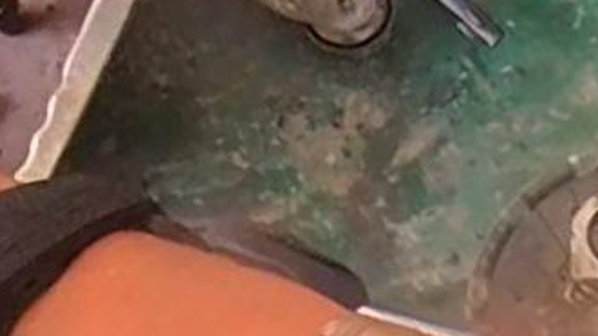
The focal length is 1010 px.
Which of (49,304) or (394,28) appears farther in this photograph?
(394,28)

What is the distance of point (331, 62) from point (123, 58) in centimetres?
14.9

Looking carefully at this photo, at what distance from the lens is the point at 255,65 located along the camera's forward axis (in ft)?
2.362

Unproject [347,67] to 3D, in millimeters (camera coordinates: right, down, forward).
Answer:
(35, -72, 719)

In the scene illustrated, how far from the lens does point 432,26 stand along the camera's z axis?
2.338 ft

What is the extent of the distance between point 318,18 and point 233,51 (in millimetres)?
69

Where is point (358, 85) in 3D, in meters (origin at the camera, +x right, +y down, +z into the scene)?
(0.043, -0.059, 0.722)

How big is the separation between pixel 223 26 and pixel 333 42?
0.273 feet

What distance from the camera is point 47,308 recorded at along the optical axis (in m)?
0.159

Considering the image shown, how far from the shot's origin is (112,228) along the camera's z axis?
17.3 centimetres

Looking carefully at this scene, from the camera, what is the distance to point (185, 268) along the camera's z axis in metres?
0.168

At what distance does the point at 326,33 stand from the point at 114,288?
1.787ft

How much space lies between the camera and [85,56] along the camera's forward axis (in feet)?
2.061

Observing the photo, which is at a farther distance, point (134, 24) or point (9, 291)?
point (134, 24)

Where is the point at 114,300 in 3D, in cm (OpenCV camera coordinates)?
(-2.9, 2.1, 16.1)

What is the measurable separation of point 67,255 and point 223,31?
0.565 m

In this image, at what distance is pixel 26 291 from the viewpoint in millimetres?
160

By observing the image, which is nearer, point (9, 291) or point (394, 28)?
point (9, 291)

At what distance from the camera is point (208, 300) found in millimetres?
164

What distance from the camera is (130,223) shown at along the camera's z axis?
177 millimetres

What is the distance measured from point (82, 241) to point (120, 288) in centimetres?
1.1
